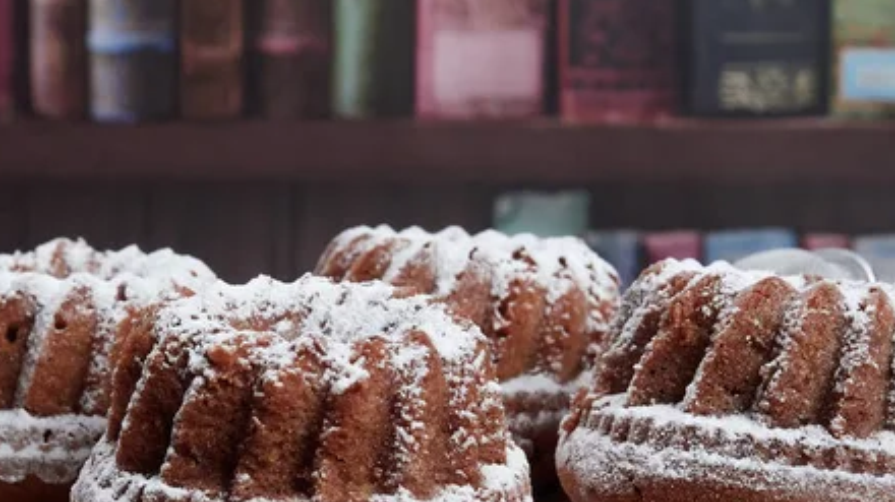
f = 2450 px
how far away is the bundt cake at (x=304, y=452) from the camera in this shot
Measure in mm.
Roughly 498 millimeters.
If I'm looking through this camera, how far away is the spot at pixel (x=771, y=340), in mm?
Roughly 540 millimeters.
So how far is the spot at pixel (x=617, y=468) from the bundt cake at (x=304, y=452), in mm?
Roughly 82 millimeters.
